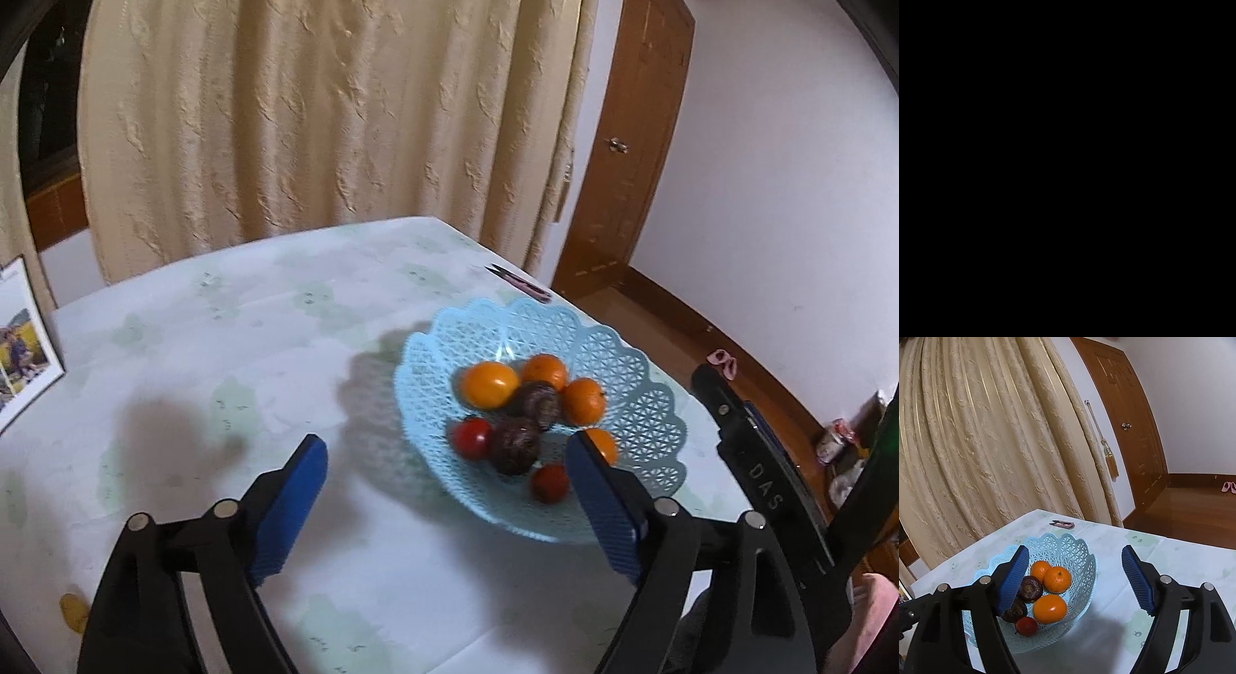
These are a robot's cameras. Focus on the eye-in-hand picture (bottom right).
<question>which one is more distant the fruits located at x=1050, y=608 or the blue basket located at x=1078, y=550</question>
<answer>blue basket</answer>
<question>State how much farther from the camera the spot at pixel x=1056, y=496 is than the spot at pixel x=1065, y=589. I need it in inches. Number only.</question>
<answer>27.8</answer>
<question>Say which is more distant from the camera: the spot at pixel x=1141, y=494 or the spot at pixel x=1084, y=531.</question>
<answer>spot at pixel x=1141, y=494</answer>
<question>is the spot at pixel x=1028, y=386 more distant from the lens than the spot at pixel x=963, y=427</question>
<answer>Yes.</answer>
